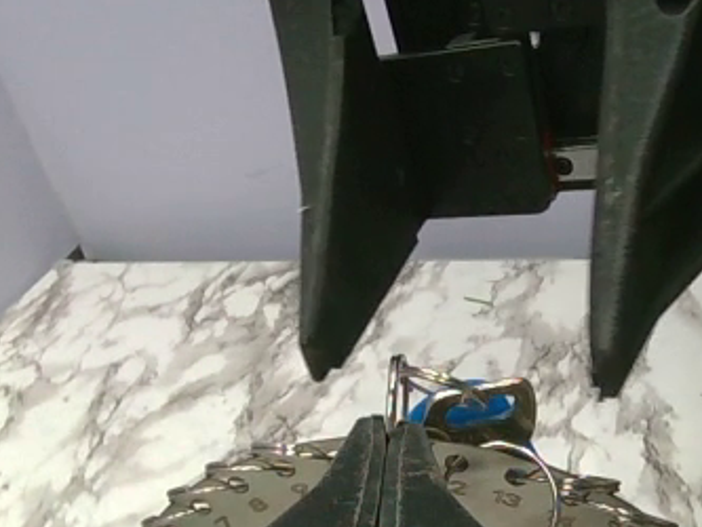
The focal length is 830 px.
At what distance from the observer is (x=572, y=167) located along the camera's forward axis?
0.228 m

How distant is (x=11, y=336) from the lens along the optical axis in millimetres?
853

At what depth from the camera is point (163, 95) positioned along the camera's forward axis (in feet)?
2.849

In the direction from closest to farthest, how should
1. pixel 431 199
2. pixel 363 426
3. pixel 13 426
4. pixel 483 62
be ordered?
pixel 363 426
pixel 483 62
pixel 431 199
pixel 13 426

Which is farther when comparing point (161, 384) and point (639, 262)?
point (161, 384)

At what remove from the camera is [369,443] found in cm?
12.8

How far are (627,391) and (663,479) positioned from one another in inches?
3.58

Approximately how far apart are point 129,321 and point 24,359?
102 millimetres

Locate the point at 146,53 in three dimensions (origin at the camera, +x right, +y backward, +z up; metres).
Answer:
(-0.198, -0.849, 0.203)

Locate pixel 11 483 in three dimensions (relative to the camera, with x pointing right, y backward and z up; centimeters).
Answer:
(-26.2, -65.0, -17.1)

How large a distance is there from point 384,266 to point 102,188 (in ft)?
2.642

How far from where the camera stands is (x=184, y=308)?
0.824 meters

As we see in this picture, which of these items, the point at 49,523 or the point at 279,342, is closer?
the point at 49,523

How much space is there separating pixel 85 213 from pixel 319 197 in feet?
2.803

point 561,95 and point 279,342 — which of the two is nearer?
point 561,95

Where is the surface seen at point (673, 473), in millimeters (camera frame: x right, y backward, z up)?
(209, -510, -136)

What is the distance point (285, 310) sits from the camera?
30.75 inches

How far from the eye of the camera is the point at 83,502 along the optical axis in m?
0.614

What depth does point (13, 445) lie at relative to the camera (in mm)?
693

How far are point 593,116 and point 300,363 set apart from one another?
0.509m

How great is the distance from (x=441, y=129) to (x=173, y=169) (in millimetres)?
718

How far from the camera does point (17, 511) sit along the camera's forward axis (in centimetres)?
62.1

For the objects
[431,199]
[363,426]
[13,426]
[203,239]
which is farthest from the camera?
[203,239]
